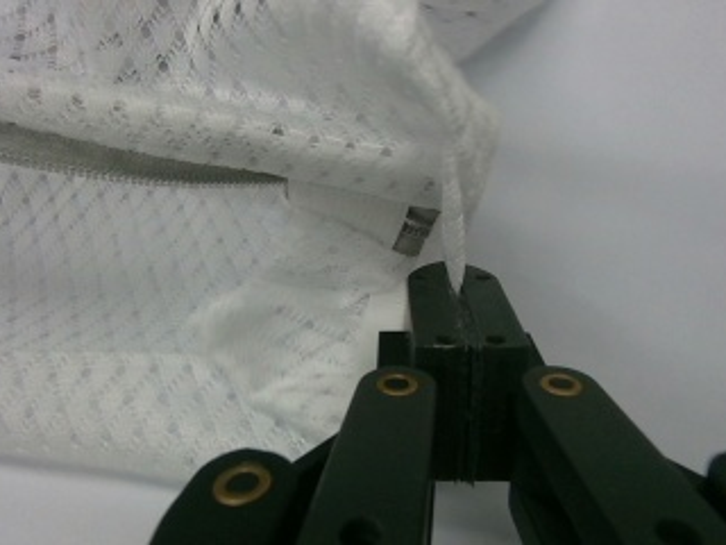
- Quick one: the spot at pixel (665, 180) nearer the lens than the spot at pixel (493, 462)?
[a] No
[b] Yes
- a
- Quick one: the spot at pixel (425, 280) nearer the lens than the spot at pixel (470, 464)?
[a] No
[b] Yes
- a
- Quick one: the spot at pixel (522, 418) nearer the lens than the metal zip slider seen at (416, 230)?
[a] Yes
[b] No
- a
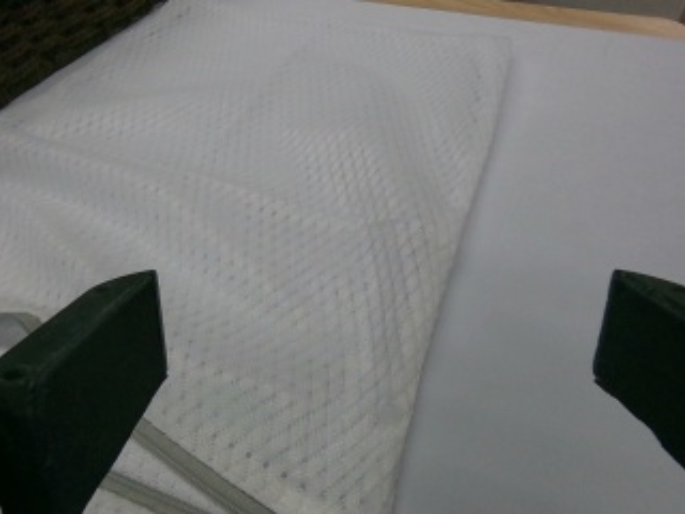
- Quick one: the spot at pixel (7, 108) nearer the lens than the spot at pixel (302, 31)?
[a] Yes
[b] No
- a
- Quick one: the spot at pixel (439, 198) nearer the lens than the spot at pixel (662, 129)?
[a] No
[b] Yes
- b
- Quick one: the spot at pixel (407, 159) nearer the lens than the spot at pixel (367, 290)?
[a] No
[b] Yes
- a
